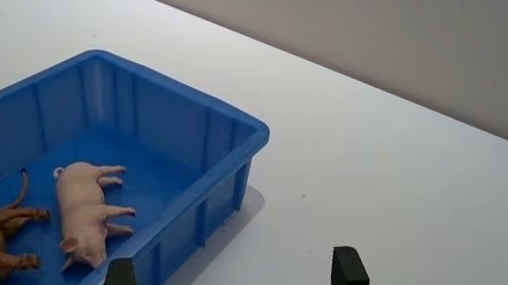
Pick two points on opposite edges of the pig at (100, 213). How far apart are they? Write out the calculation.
Real size ≈ 5.2 cm
Opposite edges: (59, 217), (135, 210)
Size in pixels = sqrt((135 - 59)^2 + (217 - 210)^2) = 76 px
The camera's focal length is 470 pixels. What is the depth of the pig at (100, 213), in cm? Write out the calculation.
Depth = focal length * real size / size in pixels = 470 * 5.2 / 76 = 32.2 cm
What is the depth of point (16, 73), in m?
0.503
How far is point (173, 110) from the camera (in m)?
0.380
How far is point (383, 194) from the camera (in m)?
0.405
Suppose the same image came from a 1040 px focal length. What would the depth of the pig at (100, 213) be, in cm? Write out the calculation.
Depth = focal length * real size / size in pixels = 1040 * 5.2 / 76 = 71.2 cm
